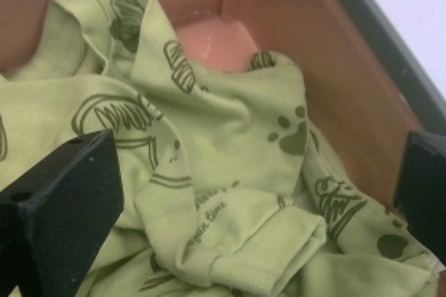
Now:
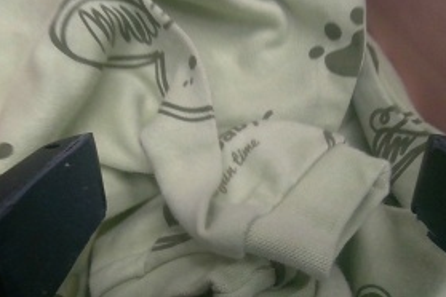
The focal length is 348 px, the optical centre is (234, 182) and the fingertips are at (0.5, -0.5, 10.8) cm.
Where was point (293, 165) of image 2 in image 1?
[251, 220]
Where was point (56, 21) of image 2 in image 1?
[77, 115]
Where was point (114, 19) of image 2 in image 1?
[119, 114]
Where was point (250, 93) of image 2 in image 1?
[221, 168]
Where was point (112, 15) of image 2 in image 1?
[118, 110]
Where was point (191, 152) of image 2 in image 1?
[173, 211]
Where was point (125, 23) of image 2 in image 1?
[127, 116]
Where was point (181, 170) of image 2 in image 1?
[165, 225]
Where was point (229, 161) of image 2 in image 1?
[203, 218]
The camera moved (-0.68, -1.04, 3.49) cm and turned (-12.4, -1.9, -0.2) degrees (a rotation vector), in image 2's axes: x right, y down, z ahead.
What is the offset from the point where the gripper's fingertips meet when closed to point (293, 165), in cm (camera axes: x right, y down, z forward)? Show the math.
Same point in image 1: (251, 220)
Lens distortion: small
With the camera's turn undone = (251, 220) rotated by (12.4, 1.9, 0.2) degrees = (263, 144)
Shift in x = 263 - 293 = -30 px
Pixels from centre = 263 - 234 = 29 px
Depth = (focal length * move right - pixels from centre * move ahead) / shift = (348 * (-0.68) - 29 * 3.49) / (-30) = (-236.64 - 101.21) / (-30) = -337.85 / (-30) = 11.3 cm
Right of the camera = (x - centre x) * depth / focal length = (293 - 234) * 11.3 / 348 = 1.9 cm
Down from the camera = (y - centre y) * depth / focal length = (165 - 182) * 11.3 / 348 = -0.6 cm
From the fingertips = (right, down, depth) - fingertips = (1.9, -0.6, 11.3) - (0.5, -0.5, 10.8) = (1.4, -0.1, 0.5) cm
Between the fingers? maybe
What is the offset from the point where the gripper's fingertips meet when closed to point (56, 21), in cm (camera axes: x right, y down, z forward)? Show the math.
Same point in image 1: (77, 115)
Lens distortion: small
With the camera's turn undone = (77, 115) rotated by (12.4, 1.9, 0.2) degrees = (81, 33)
Shift in x = 81 - 56 = 25 px
Pixels from centre = 81 - 234 = -153 px
Depth = (focal length * move right - pixels from centre * move ahead) / shift = (348 * (-0.68) - (-153) * 3.49) / 25 = (-236.64 - (-533.97)) / 25 = 297.33 / 25 = 11.9 cm
Right of the camera = (x - centre x) * depth / focal length = (56 - 234) * 11.9 / 348 = -6.1 cm
Down from the camera = (y - centre y) * depth / focal length = (21 - 182) * 11.9 / 348 = -5.5 cm
From the fingertips = (right, down, depth) - fingertips = (-6.1, -5.5, 11.9) - (0.5, -0.5, 10.8) = (-6.6, -5.0, 1.1) cm
Between the fingers? no
